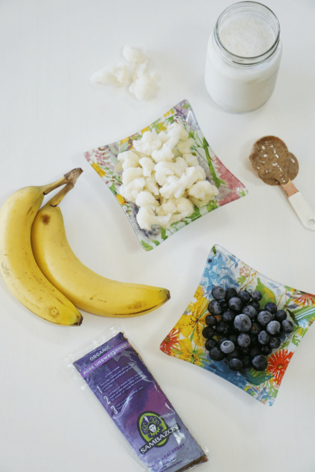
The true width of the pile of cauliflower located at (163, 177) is 110 millimeters.
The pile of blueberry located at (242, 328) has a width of 85 millimeters.
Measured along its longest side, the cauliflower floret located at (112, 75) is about 50 millimeters.
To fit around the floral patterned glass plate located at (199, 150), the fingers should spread 153 millimeters.
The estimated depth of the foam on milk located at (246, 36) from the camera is 670 millimeters.
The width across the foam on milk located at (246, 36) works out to 62 millimeters.
